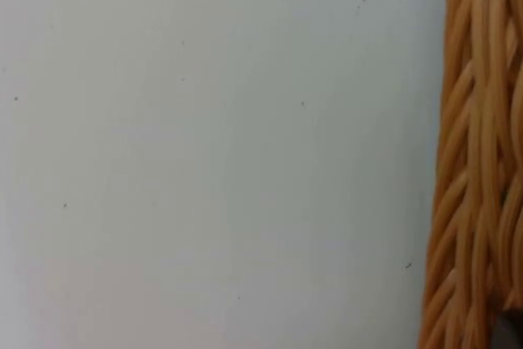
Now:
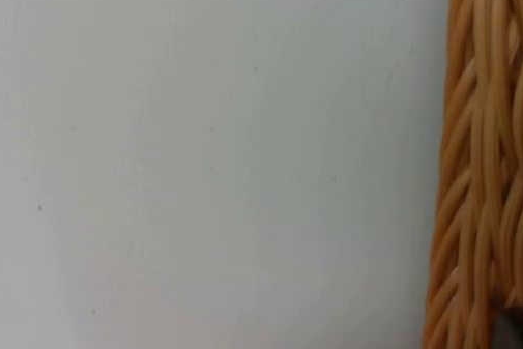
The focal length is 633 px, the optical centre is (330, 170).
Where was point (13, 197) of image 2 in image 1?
out of view
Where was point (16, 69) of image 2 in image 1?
out of view
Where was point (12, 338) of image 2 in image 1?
out of view
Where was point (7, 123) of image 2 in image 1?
out of view
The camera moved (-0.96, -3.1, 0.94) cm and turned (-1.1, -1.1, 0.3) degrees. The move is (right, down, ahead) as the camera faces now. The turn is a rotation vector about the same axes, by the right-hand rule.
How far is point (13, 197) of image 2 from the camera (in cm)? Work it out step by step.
In image 1: out of view, so can't triangulate
Depth ~ 17.2 cm
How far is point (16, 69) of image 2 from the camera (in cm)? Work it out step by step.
In image 1: out of view, so can't triangulate
Depth ~ 16.7 cm
